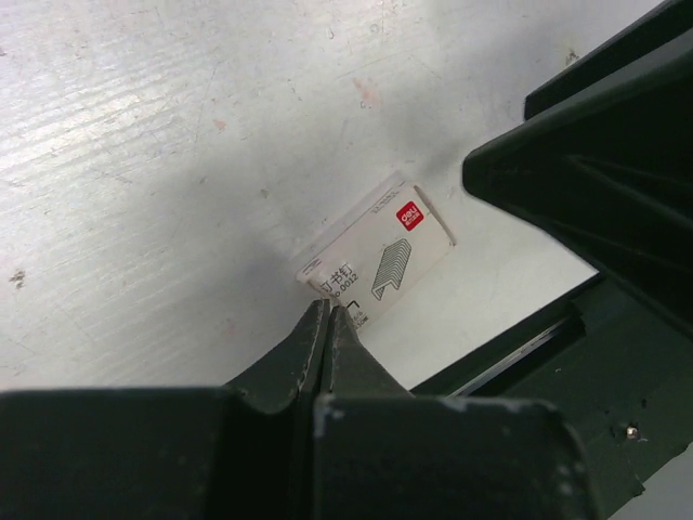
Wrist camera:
**Question:** Could you check if the spot at pixel (444, 186) is closer to the camera than 30 centimeters? Write 1 for yes and 0 for no.
**Answer:** 1

**Question:** Work out how far the spot at pixel (508, 186) is from the camera's viewpoint. No need to be exact. Tell me briefly.
**Answer:** From the viewpoint of this photo, the spot at pixel (508, 186) is 12 centimeters away.

**Question:** camera distance: the spot at pixel (204, 440) less than the spot at pixel (668, 44)? Write 1 for yes and 0 for no.
**Answer:** 1

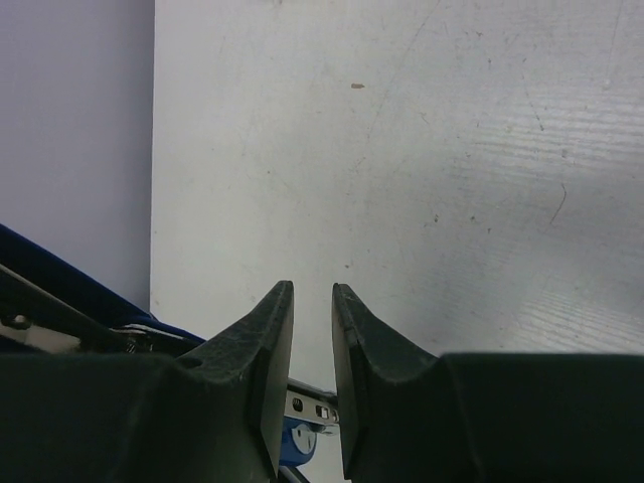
**Question:** Could you check if the spot at pixel (590, 291) is closer to the camera than 40 centimeters? Write 1 for yes and 0 for no.
**Answer:** 1

**Question:** Work out how far the spot at pixel (394, 334) is from the camera's viewpoint. No need to be exact. Tell me briefly.
**Answer:** From the viewpoint of this photo, the spot at pixel (394, 334) is 9 centimeters away.

**Question:** camera distance: the spot at pixel (517, 38) less than the spot at pixel (374, 336)? Write 1 for yes and 0 for no.
**Answer:** 0

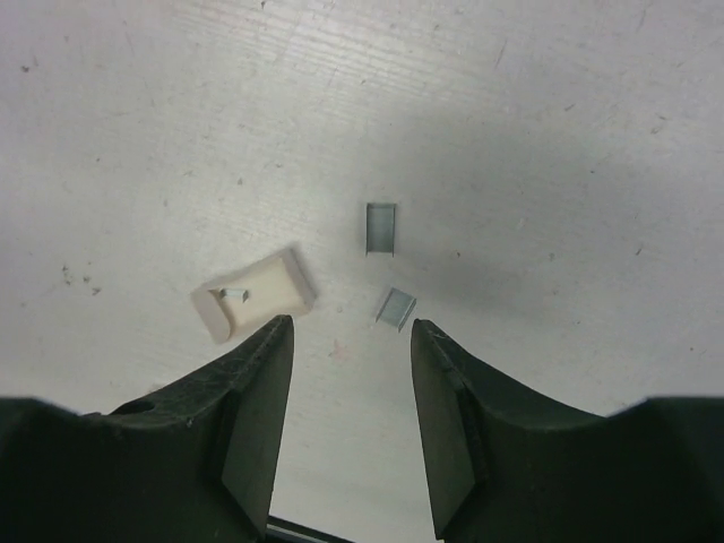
**Question:** Could you check if the spot at pixel (50, 157) is closer to the camera than 40 centimeters? Write 1 for yes and 0 for no.
**Answer:** 1

**Question:** Work out how far the spot at pixel (491, 151) is from the camera's viewpoint. No need to be exact. Tell me briefly.
**Answer:** From the viewpoint of this photo, the spot at pixel (491, 151) is 19 centimeters away.

**Question:** camera distance: the spot at pixel (483, 434) less than the spot at pixel (260, 36)? Write 1 for yes and 0 for no.
**Answer:** 1

